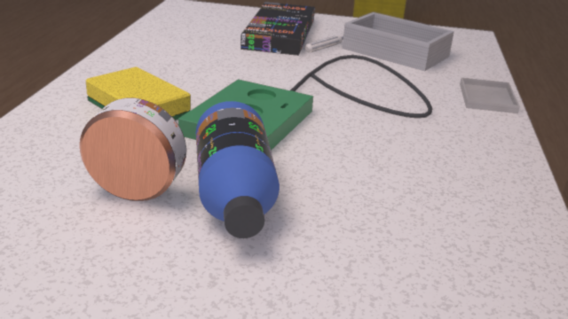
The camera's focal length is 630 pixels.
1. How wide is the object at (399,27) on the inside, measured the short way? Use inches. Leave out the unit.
2.9
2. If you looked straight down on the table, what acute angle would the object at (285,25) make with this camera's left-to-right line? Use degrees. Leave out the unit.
81
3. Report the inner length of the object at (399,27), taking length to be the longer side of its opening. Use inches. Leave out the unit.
4.8
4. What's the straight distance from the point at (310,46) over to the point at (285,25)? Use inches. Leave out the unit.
2.6
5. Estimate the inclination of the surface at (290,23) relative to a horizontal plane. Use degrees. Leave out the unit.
0
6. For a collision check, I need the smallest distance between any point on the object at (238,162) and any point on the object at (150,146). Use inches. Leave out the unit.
0.4
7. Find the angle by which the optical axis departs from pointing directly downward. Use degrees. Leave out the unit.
62
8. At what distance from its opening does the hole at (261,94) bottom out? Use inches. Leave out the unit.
0.2
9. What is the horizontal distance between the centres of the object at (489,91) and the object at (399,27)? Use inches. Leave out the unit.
7.3
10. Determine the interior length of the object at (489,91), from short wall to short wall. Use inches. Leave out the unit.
3.0
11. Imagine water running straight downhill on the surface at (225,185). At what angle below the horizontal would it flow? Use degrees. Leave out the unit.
49
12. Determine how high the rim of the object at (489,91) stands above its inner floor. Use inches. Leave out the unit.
0.3
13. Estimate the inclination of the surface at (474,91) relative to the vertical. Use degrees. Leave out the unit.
90
